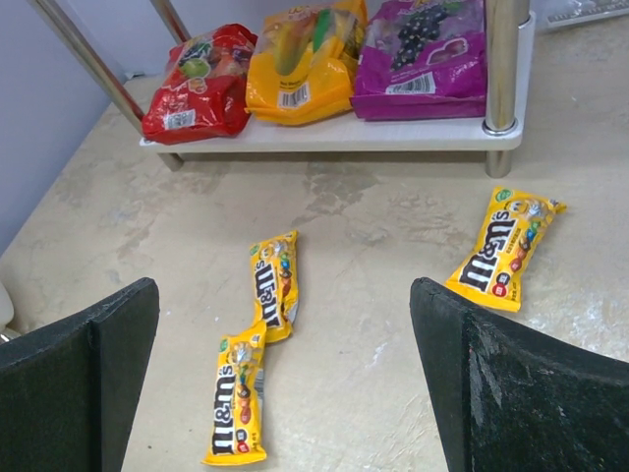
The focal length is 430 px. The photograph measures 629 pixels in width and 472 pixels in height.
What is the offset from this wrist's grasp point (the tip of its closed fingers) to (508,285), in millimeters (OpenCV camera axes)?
(175, 25, 223)

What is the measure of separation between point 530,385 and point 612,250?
1.229ft

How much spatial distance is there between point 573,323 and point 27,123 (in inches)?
34.87

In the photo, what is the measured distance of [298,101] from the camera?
0.478m

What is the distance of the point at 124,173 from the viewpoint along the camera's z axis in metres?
0.703

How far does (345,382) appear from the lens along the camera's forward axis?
1.286ft

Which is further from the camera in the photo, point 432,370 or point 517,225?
point 517,225

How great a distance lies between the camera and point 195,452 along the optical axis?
39.8 centimetres

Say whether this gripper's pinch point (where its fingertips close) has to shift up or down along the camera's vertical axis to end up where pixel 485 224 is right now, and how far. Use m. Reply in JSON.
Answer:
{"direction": "up", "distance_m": 0.028}

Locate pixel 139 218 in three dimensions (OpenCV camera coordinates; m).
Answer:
(-0.263, -0.026, 0.624)

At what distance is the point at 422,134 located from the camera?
1.443 ft

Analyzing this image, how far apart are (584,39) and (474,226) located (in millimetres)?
292

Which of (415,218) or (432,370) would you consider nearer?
(432,370)

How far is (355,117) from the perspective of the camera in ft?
1.585

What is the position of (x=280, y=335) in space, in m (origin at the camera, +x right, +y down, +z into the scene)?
(-0.035, 0.101, 0.428)

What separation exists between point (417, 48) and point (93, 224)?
530 mm

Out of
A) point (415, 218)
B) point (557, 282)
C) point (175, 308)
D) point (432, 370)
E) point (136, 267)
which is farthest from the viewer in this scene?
point (136, 267)

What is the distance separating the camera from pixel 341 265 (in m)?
0.463

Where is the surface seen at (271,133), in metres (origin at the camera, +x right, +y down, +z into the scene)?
(-0.053, -0.125, 0.522)

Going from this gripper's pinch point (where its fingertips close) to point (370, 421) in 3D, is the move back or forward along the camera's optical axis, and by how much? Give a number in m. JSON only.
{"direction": "forward", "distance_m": 0.218}

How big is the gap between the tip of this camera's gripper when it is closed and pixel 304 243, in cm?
34.6

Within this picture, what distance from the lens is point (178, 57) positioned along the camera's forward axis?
568 mm

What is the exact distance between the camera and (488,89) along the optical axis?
38.6 cm

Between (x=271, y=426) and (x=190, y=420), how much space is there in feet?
0.299

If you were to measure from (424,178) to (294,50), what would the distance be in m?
0.211

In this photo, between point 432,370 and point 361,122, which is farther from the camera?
point 361,122

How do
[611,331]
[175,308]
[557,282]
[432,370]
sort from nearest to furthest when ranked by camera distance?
[432,370]
[611,331]
[557,282]
[175,308]
